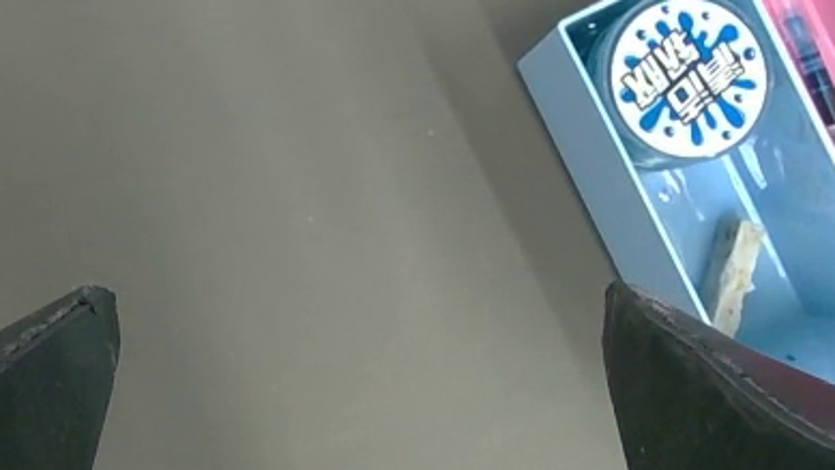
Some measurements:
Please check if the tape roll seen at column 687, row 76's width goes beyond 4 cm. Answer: yes
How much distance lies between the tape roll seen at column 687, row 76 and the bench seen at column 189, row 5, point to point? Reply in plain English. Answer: It's about 20.5 cm.
